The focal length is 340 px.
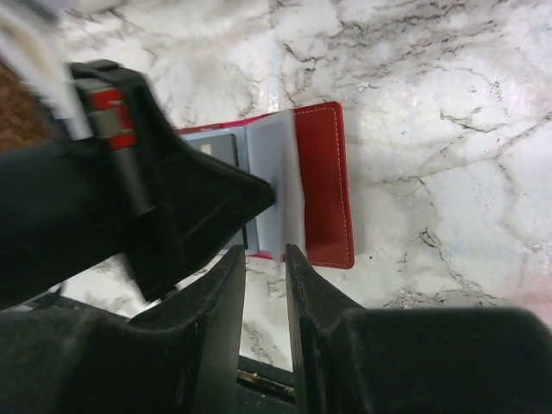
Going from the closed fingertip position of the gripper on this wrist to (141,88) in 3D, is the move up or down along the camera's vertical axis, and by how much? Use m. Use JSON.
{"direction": "up", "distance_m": 0.064}

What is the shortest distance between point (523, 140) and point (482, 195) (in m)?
0.035

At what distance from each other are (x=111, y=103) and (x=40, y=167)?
0.037m

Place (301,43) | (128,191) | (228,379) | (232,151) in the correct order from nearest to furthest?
(228,379)
(128,191)
(301,43)
(232,151)

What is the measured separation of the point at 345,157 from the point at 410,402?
196 mm

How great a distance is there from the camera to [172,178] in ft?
0.515

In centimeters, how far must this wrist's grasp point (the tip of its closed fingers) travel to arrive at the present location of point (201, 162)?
5.4

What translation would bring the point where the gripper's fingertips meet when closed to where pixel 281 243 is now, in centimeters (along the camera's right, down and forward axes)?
(0.8, 0.4, 8.0)

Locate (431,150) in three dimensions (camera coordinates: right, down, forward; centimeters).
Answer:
(9.1, -3.5, 19.9)

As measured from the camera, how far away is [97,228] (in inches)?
4.93

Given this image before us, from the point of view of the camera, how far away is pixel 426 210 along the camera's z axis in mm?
206

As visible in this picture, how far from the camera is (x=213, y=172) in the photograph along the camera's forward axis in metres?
0.176

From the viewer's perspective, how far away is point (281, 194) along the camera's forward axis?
0.216m

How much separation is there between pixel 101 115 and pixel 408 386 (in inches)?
4.51

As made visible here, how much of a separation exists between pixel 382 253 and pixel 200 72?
0.626 feet

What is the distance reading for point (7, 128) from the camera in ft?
1.027

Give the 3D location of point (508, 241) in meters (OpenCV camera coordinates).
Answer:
(0.130, 0.019, 0.189)

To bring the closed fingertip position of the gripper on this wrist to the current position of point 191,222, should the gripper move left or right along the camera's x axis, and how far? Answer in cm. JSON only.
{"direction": "left", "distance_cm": 3.8}

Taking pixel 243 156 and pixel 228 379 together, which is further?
pixel 243 156

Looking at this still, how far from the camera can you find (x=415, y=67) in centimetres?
19.6

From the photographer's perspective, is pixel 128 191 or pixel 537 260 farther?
pixel 537 260

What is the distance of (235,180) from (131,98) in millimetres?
79

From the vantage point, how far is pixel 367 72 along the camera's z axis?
208mm

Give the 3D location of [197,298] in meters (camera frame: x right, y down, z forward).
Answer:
(-0.021, 0.023, 0.088)

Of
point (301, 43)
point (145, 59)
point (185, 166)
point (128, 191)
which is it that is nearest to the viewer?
point (128, 191)

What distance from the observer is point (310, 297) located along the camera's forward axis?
8.7 cm

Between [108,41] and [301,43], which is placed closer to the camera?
[301,43]
